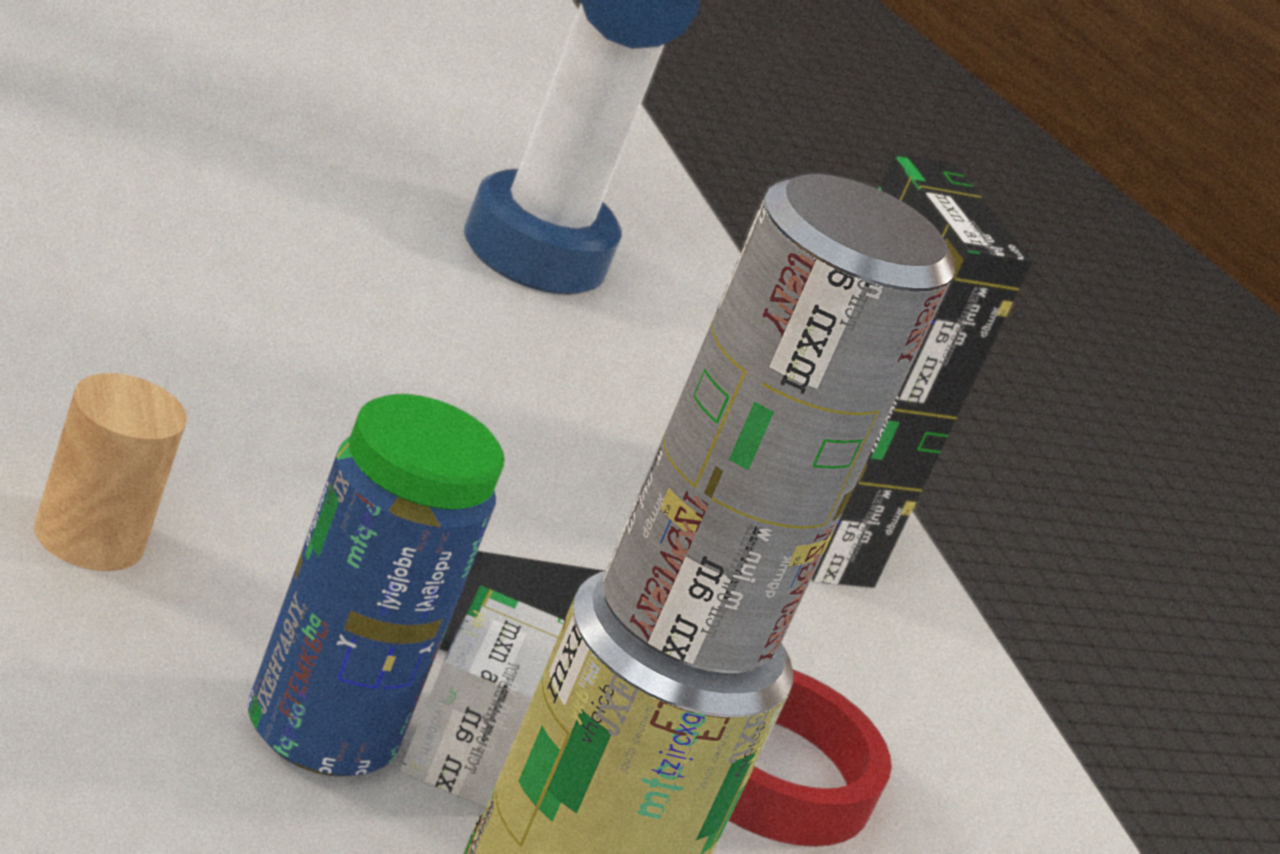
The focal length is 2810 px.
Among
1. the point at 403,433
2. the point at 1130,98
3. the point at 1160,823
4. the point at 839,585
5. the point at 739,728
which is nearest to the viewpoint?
the point at 739,728

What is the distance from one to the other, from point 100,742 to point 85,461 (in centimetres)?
12.9

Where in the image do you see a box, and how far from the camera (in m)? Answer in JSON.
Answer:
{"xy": [481, 696], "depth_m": 1.113}

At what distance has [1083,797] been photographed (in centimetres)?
130.2

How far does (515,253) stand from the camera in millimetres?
1528

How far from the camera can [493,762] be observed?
1.125 meters

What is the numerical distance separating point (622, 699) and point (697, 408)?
85 millimetres

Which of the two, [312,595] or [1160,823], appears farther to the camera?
[1160,823]

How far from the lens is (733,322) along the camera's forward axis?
73.1 cm

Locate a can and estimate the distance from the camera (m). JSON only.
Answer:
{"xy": [775, 422], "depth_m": 0.730}

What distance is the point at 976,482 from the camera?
3.095 meters

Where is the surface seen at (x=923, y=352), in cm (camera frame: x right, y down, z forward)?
(13.3, -3.5, 131.6)

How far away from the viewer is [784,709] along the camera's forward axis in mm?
1259

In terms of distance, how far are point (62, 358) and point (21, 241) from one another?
104mm

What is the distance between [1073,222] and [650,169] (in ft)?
7.235

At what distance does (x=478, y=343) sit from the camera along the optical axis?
4.808ft

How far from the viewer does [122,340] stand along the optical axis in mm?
1343

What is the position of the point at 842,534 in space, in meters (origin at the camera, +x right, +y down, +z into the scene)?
(0.098, 0.052, 1.367)
